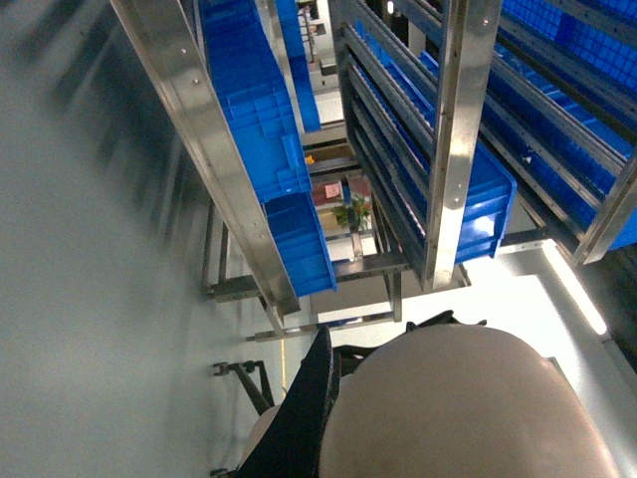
Compute the depth of the spot at (574, 205) in camera coordinates. Tell me briefly.

The depth is 153 cm.

How far does the spot at (271, 86) sit from the spot at (450, 391)? Tell me briefly.

Close to 91 cm.

What's the camera's distance to the spot at (366, 152)? Tell me briefly.

Maybe 187 cm.

Check if the spot at (566, 191) is closer to camera than the spot at (271, 86). Yes or no?

no

Is the spot at (613, 161) set back farther from the camera than the spot at (420, 233)? Yes or no?

no

distance from camera to the spot at (450, 391)? Tell me briefly.

Roughly 8 cm.

